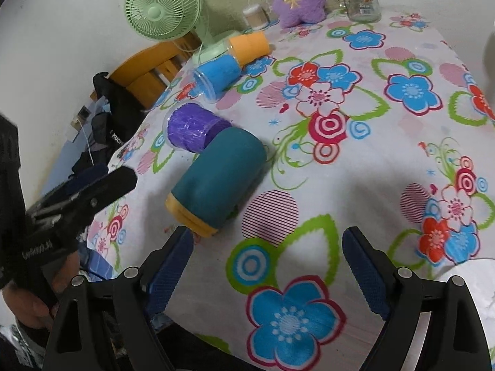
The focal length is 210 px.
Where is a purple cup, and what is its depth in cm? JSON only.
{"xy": [192, 127], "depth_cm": 24.2}
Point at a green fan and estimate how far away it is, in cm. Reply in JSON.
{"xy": [167, 16], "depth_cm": 36.0}
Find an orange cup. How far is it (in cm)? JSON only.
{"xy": [245, 47], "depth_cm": 35.1}
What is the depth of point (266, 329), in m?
0.14
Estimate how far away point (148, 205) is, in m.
0.29
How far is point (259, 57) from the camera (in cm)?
38.4
